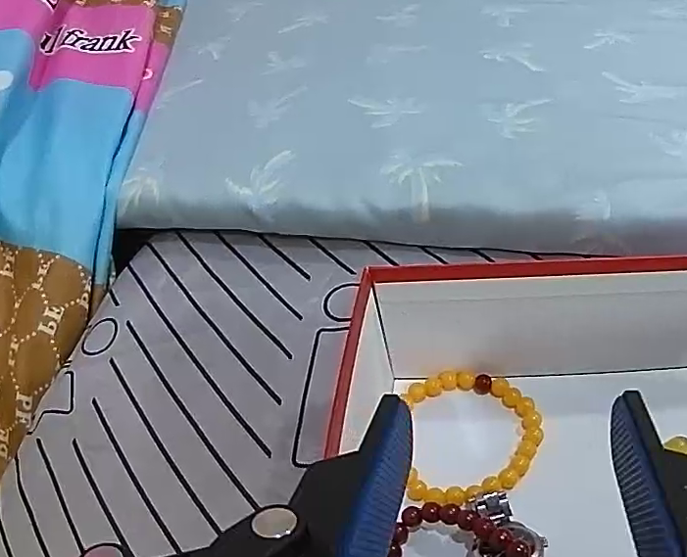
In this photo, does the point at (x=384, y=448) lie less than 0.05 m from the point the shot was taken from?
no
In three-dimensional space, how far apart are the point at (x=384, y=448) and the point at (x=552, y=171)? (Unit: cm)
22.9
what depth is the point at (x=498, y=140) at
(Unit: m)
0.323
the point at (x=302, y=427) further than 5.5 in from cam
yes
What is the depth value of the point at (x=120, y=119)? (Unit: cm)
38.7
